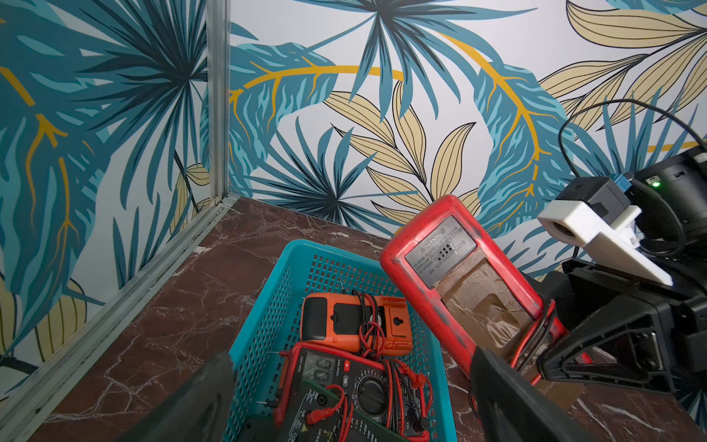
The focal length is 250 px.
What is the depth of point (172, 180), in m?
0.504
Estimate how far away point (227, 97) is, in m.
0.570
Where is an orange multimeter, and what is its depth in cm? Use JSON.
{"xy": [332, 316], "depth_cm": 36.3}
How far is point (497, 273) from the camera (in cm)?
20.7
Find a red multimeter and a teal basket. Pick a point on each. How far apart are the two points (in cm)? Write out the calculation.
Red multimeter: pixel (443, 246), depth: about 20.9 cm
Teal basket: pixel (315, 267), depth: about 45.4 cm
Offset across the image: about 15.8 cm
Depth offset = 45.4 - 20.9 = 24.5 cm
Distance = sqrt(offset across the image^2 + depth offset^2) = sqrt(15.8^2 + 24.5^2) = 29.2 cm
